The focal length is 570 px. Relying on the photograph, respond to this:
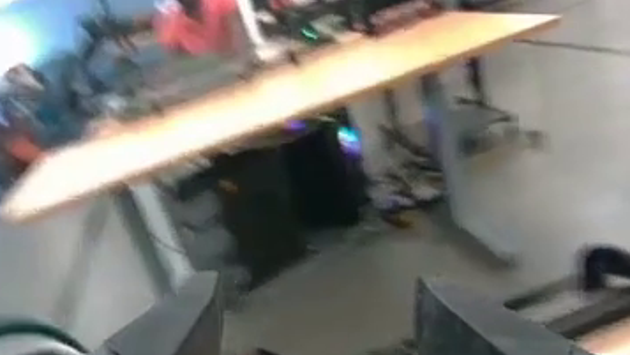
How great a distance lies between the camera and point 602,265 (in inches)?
20.39

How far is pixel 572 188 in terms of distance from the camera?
2.468 m

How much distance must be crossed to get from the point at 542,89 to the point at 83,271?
9.720 feet

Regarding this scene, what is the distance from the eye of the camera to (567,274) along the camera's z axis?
1947 millimetres

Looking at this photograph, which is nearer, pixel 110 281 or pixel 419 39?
pixel 419 39

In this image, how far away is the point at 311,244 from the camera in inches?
103.61

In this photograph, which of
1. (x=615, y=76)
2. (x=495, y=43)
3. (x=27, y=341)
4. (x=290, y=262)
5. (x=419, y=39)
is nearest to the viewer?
(x=27, y=341)

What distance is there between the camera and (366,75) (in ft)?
6.285

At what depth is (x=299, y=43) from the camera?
2.695 metres

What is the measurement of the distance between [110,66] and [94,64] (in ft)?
0.264

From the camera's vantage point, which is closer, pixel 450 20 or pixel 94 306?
pixel 450 20

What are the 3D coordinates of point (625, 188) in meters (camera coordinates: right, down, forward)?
(1.217, 0.044, 2.350)

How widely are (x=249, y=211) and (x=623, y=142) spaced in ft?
5.657

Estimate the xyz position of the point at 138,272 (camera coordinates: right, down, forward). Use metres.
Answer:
(-0.942, 0.507, 2.958)

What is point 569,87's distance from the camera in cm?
353.5

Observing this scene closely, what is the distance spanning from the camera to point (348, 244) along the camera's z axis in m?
2.567

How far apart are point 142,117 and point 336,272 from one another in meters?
1.061

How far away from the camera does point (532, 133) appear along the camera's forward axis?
307.9 centimetres

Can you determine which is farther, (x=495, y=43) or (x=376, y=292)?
(x=376, y=292)

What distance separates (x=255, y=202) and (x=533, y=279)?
43.12 inches

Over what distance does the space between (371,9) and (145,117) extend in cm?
122.4

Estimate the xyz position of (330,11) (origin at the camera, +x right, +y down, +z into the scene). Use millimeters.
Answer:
(71, -823, 2886)

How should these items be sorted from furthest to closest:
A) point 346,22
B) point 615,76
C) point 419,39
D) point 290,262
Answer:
point 615,76, point 346,22, point 290,262, point 419,39
